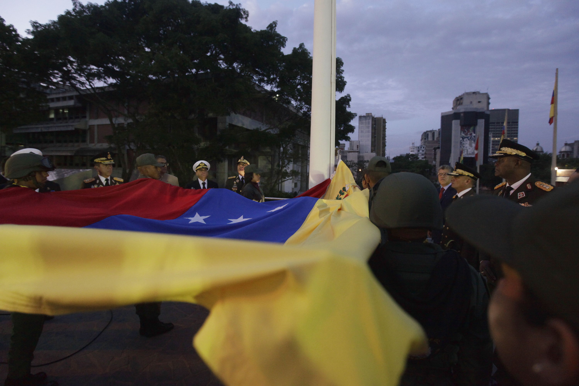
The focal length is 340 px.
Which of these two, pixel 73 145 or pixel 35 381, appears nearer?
pixel 35 381

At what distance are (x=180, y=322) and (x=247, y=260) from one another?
329 cm

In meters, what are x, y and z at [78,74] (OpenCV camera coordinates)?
(-11.90, -6.71, 19.02)

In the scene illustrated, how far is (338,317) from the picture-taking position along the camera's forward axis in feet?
3.02

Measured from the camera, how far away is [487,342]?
139 cm

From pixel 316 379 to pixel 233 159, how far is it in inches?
1046

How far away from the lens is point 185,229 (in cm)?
277

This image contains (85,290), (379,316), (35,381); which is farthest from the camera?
(35,381)

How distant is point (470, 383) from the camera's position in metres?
1.39

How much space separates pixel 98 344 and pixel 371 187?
3413 mm

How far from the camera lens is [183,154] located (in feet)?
56.7

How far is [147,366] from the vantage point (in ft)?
9.81

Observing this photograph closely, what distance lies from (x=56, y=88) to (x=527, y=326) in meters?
24.0

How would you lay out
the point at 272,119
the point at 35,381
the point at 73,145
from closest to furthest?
the point at 35,381, the point at 272,119, the point at 73,145

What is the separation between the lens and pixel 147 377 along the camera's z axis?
2.84m

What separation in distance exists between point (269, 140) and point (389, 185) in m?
18.0

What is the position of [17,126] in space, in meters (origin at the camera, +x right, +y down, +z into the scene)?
(-15.22, -3.70, 18.86)

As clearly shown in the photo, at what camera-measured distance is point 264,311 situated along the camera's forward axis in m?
0.97

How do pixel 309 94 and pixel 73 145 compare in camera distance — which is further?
pixel 73 145

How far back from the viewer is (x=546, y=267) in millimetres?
531

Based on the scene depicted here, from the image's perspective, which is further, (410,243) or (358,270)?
(410,243)

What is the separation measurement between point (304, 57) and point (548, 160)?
25022 millimetres

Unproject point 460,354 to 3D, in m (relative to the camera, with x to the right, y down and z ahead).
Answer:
(0.72, 0.68, 1.43)
